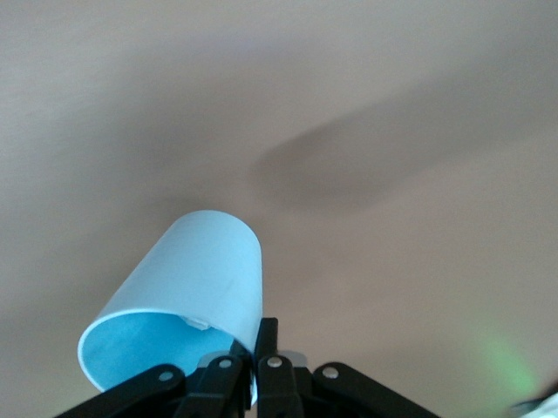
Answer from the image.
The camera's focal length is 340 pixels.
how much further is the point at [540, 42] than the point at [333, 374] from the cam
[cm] Just about 11.1 centimetres.
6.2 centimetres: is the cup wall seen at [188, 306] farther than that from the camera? Yep
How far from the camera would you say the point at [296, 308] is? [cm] The point at [296, 308] sits about 34.1 centimetres away.
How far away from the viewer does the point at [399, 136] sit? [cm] Maybe 24.8 centimetres.
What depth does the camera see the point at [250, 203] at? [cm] The camera is 27.4 centimetres from the point at [250, 203].
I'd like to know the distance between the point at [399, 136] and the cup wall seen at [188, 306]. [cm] roughly 19.4 centimetres
